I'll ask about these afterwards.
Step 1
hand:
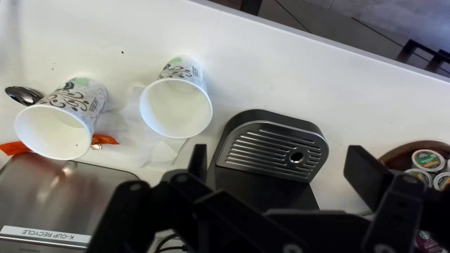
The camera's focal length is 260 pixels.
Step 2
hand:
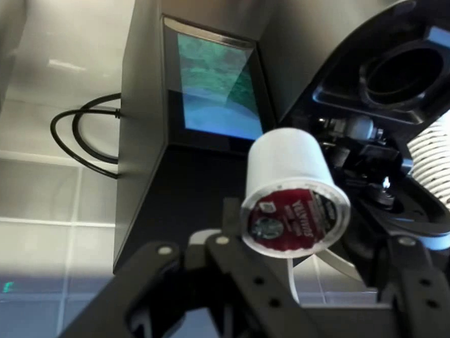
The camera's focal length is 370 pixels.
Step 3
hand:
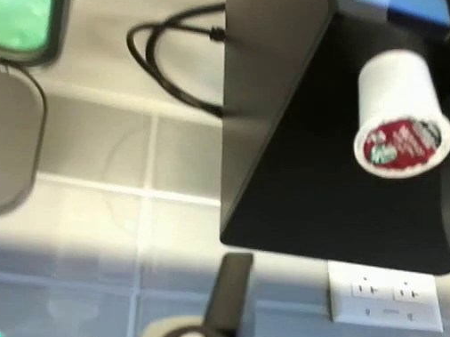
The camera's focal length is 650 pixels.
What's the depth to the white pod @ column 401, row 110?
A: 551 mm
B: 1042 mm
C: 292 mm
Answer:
C: 292 mm
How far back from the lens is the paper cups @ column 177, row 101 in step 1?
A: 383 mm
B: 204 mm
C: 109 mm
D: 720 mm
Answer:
A: 383 mm
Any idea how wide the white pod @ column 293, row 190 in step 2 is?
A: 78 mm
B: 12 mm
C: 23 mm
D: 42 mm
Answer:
D: 42 mm
